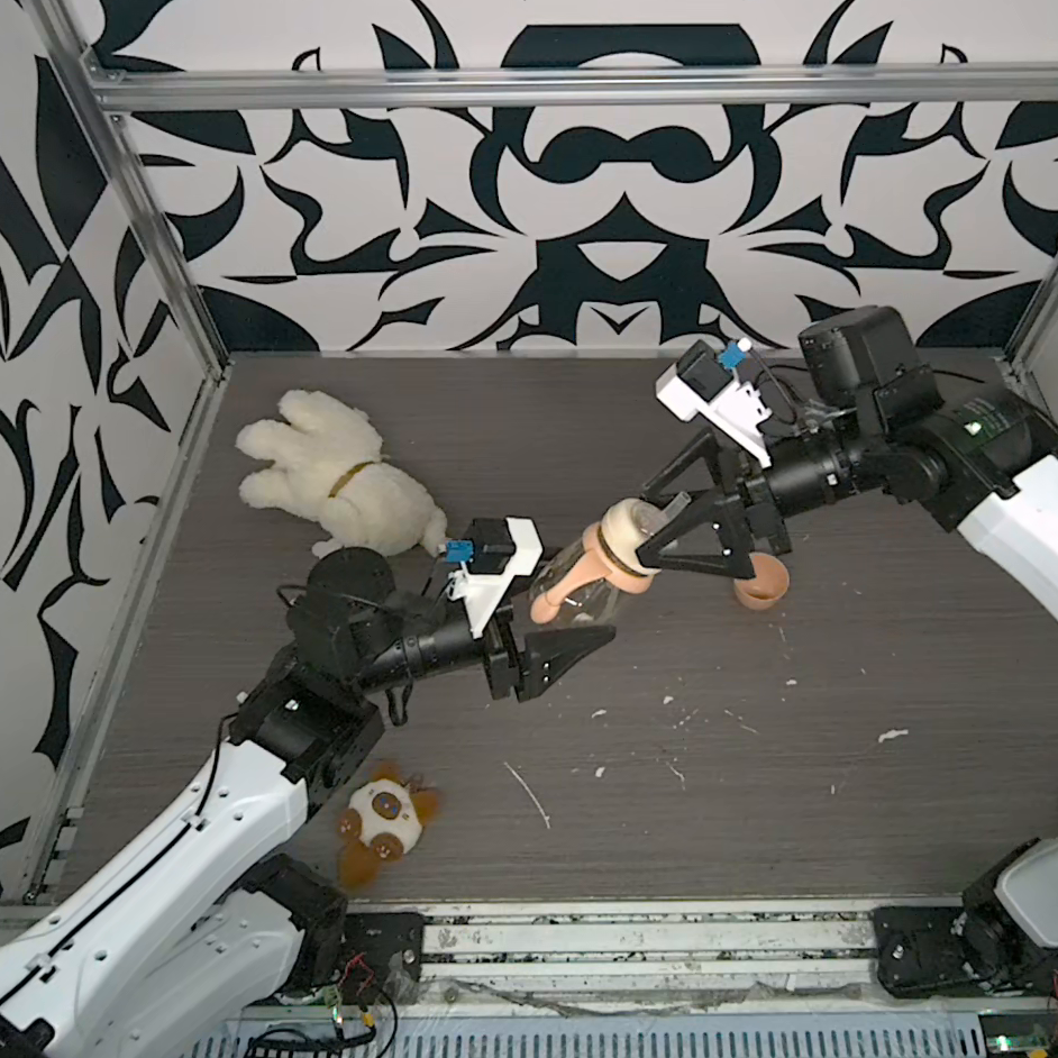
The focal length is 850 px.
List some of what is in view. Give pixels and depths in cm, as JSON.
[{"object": "small brown white plush toy", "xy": [385, 819], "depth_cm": 80.5}, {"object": "white perforated cable duct", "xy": [687, 1045], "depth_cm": 71.9}]
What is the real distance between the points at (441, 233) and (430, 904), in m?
0.77
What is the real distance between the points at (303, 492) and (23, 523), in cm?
27.6
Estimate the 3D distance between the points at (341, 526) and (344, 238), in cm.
40.3
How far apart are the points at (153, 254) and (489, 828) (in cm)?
81.7
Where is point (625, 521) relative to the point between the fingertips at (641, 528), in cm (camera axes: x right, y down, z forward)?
-1.3, -0.6, -0.9
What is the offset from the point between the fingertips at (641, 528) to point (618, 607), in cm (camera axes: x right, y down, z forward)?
-1.7, 6.3, 2.1
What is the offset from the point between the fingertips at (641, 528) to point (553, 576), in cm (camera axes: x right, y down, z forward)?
-6.8, 4.7, 6.8
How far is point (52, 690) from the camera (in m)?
0.91
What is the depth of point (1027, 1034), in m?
0.72
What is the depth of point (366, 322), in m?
1.24
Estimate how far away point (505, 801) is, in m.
0.85
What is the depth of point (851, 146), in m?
1.03
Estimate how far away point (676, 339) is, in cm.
125.4
